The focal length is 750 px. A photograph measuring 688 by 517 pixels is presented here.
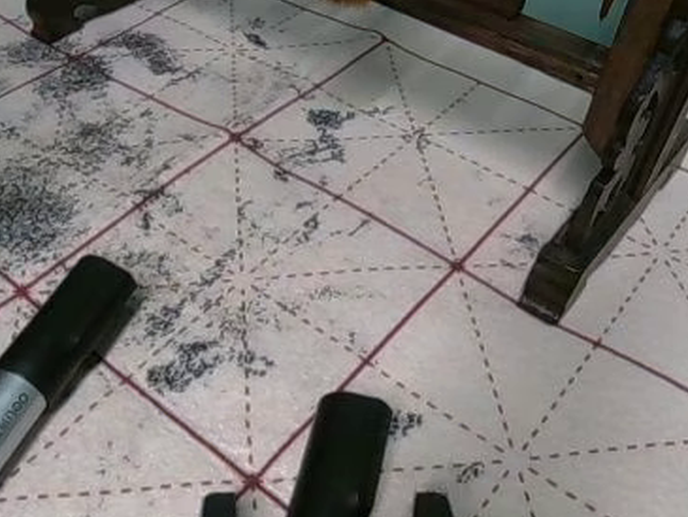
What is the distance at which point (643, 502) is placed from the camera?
7.55 inches

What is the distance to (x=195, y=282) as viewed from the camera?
0.771ft

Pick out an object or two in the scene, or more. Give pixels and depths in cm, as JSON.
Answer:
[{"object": "marker", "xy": [334, 457], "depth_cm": 17.8}]

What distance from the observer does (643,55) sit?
8.18 inches

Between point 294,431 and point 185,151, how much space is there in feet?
0.415

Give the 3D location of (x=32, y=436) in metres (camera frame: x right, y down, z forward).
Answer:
(-0.084, 0.048, 0.194)

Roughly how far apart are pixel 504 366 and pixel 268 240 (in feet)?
0.284

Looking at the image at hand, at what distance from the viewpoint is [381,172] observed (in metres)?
0.277

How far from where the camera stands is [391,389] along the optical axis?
212 mm

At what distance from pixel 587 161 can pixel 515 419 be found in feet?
0.402

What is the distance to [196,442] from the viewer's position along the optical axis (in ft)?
0.644

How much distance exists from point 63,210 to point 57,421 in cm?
8.6

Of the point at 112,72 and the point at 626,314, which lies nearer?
the point at 626,314

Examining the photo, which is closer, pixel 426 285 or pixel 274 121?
pixel 426 285

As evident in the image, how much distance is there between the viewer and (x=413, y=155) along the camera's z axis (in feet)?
0.936

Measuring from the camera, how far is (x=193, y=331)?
221 millimetres

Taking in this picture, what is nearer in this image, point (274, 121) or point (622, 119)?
point (622, 119)

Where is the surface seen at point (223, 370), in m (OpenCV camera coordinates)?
(-0.035, 0.033, 0.212)
